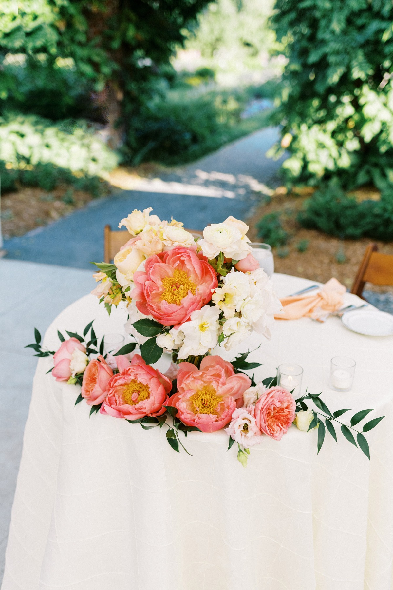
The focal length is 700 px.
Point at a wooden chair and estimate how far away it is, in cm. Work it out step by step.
Location: (121, 240)
Edges: (103, 244), (201, 232)
Span in pixels = √((201 − 103)² + (244 − 232)²) = 99 px
True span ≈ 36.3 cm
Distance from the camera = focal length × true span / span in pixels = 700 × 36.3 / 99 = 256.7 cm
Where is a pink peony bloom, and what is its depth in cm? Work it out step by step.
Location: (174, 285)
Edges: (137, 306), (210, 265)
Span in pixels = √((210 − 137)² + (306 − 265)²) = 84 px
True span ≈ 16.1 cm
Distance from the camera = focal length × true span / span in pixels = 700 × 16.1 / 84 = 134.2 cm
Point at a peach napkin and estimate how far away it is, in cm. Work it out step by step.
Location: (313, 302)
Edges: (274, 316), (346, 290)
Span in pixels = √((346 − 274)² + (316 − 290)²) = 77 px
True span ≈ 21.0 cm
Distance from the camera = focal length × true span / span in pixels = 700 × 21.0 / 77 = 190.9 cm
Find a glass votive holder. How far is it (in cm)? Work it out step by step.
Location: (342, 373)
Edges: (340, 390), (343, 356)
Span in pixels = √((343 − 340)² + (390 − 356)²) = 34 px
True span ≈ 7.8 cm
Distance from the camera = focal length × true span / span in pixels = 700 × 7.8 / 34 = 160.6 cm
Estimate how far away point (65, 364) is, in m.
1.58
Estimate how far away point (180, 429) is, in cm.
145.4
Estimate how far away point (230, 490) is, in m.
1.49
